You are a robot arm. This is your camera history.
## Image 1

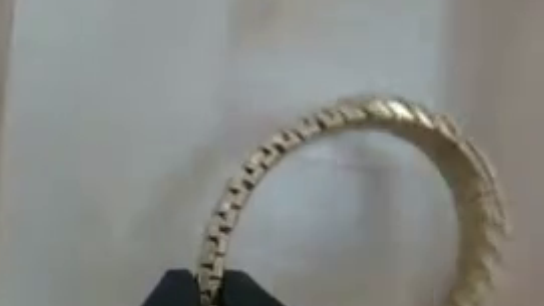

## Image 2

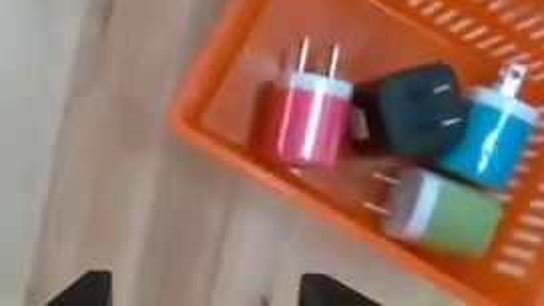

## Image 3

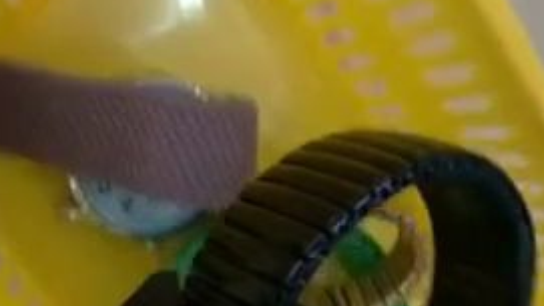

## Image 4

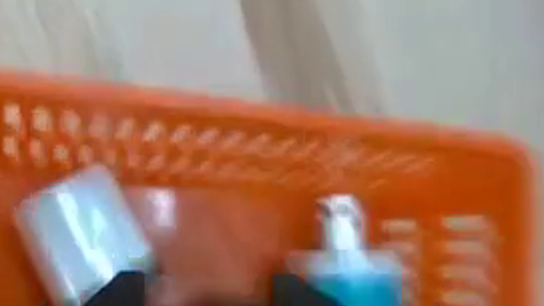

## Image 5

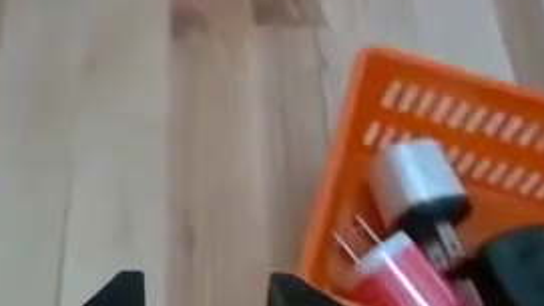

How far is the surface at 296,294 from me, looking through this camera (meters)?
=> 0.096 metres
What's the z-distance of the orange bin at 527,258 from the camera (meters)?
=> 0.259 metres
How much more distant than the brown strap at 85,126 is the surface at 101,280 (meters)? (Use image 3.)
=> 0.029 metres
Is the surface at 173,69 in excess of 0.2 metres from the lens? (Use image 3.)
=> No
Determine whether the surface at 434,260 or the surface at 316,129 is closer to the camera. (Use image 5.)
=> The surface at 434,260
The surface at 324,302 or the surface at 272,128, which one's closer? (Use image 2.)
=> The surface at 324,302
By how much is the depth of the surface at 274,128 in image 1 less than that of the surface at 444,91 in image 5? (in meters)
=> 0.147 metres
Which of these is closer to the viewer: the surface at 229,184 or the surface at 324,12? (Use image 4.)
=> The surface at 229,184
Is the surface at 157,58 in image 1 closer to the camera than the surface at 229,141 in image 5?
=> Yes
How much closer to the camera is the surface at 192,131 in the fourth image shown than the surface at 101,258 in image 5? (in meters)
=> 0.104 metres
